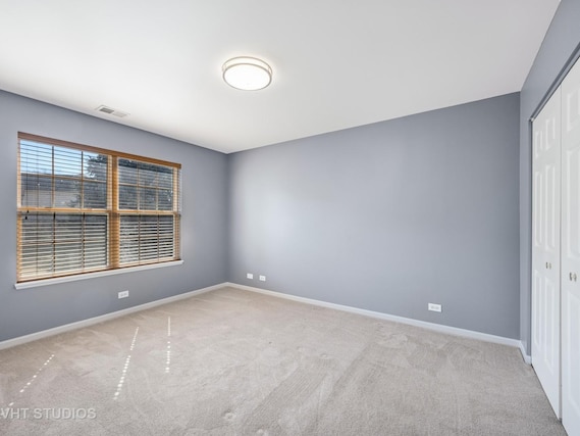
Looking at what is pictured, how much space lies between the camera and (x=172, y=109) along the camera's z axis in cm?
325

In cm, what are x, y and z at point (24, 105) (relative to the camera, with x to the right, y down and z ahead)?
(-295, -125, 286)

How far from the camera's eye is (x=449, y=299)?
3.32 m

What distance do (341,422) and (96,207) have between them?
372cm

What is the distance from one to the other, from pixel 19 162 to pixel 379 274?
4549 millimetres

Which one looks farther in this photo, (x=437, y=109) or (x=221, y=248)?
(x=221, y=248)

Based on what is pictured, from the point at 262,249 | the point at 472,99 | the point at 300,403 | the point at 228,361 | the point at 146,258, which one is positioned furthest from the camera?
the point at 262,249

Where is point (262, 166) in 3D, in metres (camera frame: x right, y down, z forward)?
(-0.52, -0.94, 4.95)

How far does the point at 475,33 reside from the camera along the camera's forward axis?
2025 millimetres

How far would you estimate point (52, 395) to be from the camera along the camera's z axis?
1986 millimetres

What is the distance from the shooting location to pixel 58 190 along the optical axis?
3137 millimetres

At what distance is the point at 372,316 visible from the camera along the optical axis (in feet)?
12.5

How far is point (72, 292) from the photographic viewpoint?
3206mm

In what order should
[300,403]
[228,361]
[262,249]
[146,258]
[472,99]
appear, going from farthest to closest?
[262,249], [146,258], [472,99], [228,361], [300,403]

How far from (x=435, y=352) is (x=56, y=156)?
15.7 ft

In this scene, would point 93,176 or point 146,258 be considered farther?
point 146,258

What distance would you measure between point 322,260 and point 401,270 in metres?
1.16

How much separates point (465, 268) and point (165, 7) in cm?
375

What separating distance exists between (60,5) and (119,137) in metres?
2.29

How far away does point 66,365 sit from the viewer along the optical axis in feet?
7.87

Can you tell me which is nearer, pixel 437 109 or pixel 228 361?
pixel 228 361

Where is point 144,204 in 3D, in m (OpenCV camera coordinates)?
(-2.26, -0.21, 4.06)

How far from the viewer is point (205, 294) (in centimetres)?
479
